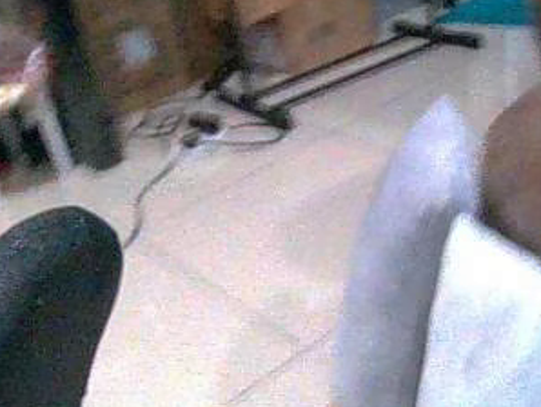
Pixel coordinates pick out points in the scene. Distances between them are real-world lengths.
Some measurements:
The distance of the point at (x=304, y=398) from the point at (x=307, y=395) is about 0.7 cm.
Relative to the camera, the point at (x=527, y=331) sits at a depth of 51.9 cm.
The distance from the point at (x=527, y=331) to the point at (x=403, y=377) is 32.0 cm.
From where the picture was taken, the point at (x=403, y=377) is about 82.0 cm away.
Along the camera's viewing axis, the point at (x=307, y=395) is 103.1 cm out.
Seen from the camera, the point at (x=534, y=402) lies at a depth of 49.6 cm.
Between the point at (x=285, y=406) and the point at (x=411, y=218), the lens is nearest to the point at (x=411, y=218).
